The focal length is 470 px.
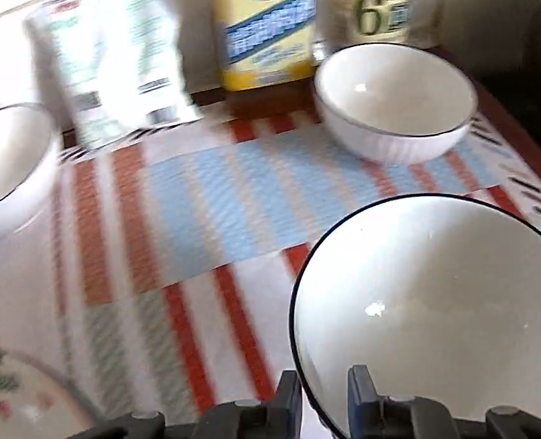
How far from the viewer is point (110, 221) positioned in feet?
1.11

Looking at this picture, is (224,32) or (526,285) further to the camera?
(224,32)

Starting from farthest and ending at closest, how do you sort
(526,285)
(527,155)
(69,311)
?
(527,155) → (69,311) → (526,285)

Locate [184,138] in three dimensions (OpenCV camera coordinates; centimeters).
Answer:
(-7.2, -6.8, 38.7)

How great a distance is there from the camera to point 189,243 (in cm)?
31.8

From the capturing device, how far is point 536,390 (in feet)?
0.50

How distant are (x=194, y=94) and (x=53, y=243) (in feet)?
0.62

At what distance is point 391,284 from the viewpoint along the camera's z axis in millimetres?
184

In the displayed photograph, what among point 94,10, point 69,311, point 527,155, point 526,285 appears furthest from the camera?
point 527,155

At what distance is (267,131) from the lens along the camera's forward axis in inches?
15.32

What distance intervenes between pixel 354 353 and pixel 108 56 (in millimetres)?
299

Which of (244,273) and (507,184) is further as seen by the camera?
(507,184)

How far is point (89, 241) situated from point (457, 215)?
25.2 centimetres

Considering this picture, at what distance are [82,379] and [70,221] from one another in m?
0.13

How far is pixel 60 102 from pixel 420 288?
0.36 metres

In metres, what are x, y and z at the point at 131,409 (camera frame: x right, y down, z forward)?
(-0.082, 0.106, 0.247)

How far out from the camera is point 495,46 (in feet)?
1.61

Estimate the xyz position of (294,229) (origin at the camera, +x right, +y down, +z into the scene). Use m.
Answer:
(0.017, 0.007, 0.322)

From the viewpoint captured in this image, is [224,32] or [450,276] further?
[224,32]

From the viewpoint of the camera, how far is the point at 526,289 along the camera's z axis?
0.567ft

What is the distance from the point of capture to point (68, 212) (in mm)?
346

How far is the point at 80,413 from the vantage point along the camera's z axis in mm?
199

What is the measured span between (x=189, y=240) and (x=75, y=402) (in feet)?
0.47
